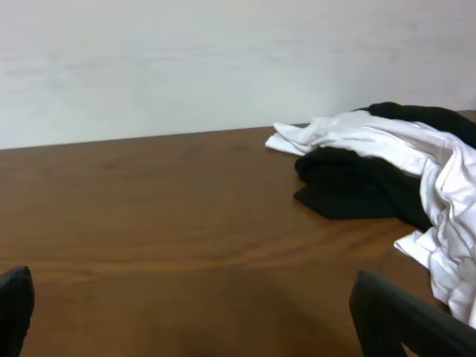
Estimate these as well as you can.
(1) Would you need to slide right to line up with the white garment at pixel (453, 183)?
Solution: yes
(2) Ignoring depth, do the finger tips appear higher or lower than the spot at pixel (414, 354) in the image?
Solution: higher
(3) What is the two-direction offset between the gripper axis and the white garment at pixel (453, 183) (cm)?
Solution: 25.5 right and 6.5 down
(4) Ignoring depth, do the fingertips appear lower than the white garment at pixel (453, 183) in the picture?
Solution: yes
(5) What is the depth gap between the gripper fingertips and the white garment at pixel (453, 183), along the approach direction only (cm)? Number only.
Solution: 21.2
